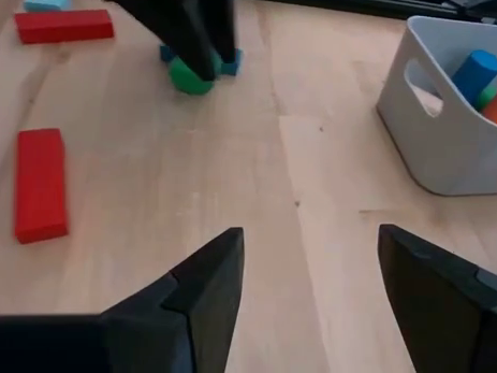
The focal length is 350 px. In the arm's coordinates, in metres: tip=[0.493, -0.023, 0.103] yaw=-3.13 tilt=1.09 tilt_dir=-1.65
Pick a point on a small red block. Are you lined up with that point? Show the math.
Small red block: pixel (49, 27)
Where the gripper would land if it went straight down: (260, 342)
Gap right in the picture: about -0.190 m
Gap up in the picture: about 0.231 m
Picture right, in the arm's axes = (cos(yaw), sin(yaw)) = (cos(-3.13), sin(-3.13)) = (-1.000, -0.012)
Picture up, in the arm's axes = (-sin(yaw), cos(yaw)) = (0.012, -1.000)
Move = gap right * picture right + gap up * picture up = -0.190 * (-1.000, -0.012) + 0.231 * (0.012, -1.000) = (0.193, -0.229) m
New position = tip + move = (0.493, -0.023) + (0.193, -0.229) = (0.686, -0.252) m
Length of the move = sqrt(0.193^2 + (-0.229)^2) = 0.299 m
Lined up (within 0.02 m)? 0.299 >= 0.02, so no
